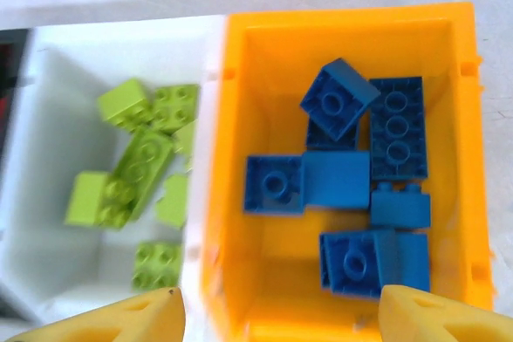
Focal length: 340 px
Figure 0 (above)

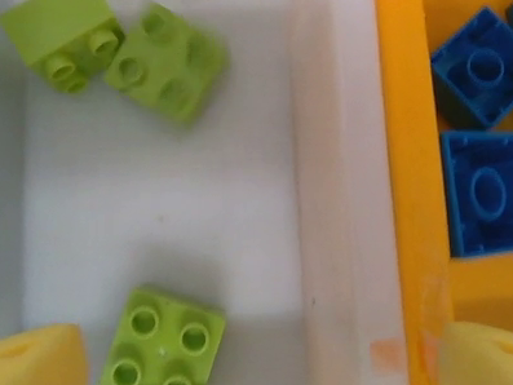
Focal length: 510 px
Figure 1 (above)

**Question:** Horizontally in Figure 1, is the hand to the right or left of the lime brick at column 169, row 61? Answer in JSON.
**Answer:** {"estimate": "right"}

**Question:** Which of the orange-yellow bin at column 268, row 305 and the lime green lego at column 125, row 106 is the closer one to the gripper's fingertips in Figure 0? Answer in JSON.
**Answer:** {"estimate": "orange-yellow bin"}

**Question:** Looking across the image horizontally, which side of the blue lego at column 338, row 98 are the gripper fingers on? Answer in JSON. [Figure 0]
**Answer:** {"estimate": "left"}

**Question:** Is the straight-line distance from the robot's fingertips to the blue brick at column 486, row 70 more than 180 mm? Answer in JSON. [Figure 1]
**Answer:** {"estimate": false}

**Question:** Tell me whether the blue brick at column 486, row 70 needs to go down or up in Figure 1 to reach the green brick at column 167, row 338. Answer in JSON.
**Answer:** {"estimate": "down"}

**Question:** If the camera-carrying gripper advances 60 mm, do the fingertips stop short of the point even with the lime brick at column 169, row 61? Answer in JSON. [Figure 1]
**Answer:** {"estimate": true}

